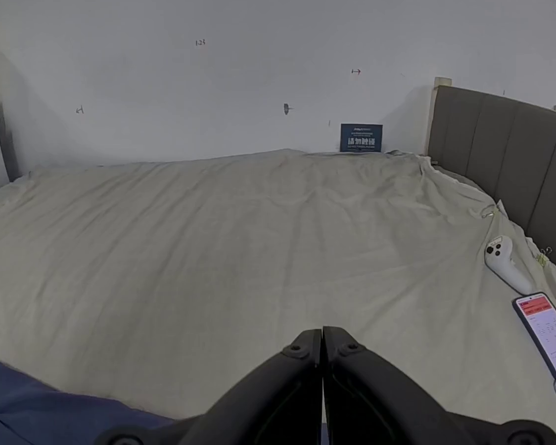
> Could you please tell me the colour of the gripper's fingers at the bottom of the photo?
Black
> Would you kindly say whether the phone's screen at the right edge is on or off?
The phone's screen is on.
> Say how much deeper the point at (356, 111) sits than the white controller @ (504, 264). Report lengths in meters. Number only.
0.654
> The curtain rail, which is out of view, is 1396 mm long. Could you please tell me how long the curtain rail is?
The curtain rail is 1396 mm long.
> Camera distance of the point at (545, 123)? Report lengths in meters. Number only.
0.373
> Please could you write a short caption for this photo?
A robot gripper faces a bed with a pale, wrinkled sheet and a few small items near its edges.
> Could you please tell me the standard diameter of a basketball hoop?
18 inches (about 46 cm)
